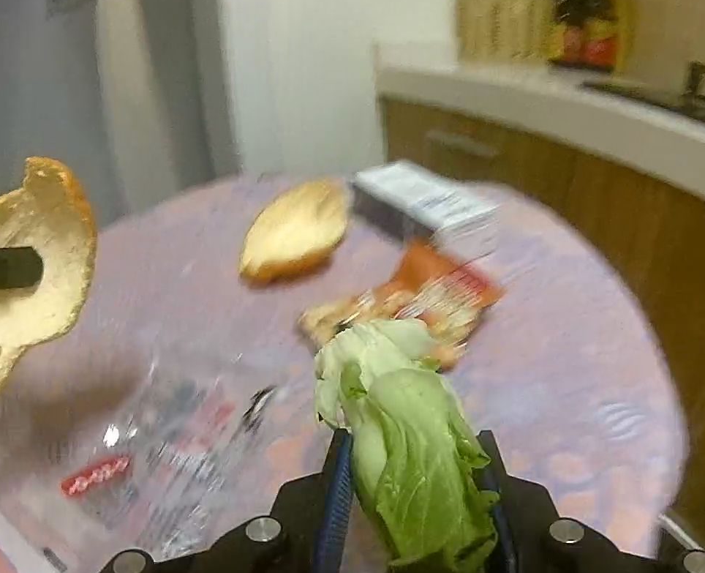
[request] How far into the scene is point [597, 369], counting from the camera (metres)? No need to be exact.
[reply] Looks like 0.22 metres.
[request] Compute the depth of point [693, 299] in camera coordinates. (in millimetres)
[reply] About 332 millimetres.
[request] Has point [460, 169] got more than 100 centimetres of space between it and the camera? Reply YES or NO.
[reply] NO.
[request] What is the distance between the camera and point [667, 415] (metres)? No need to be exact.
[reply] Roughly 0.19 metres from the viewpoint.
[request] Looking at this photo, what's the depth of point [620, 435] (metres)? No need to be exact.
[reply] It's 0.18 metres away.
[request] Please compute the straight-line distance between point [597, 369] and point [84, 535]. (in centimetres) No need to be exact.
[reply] My estimate is 29 centimetres.
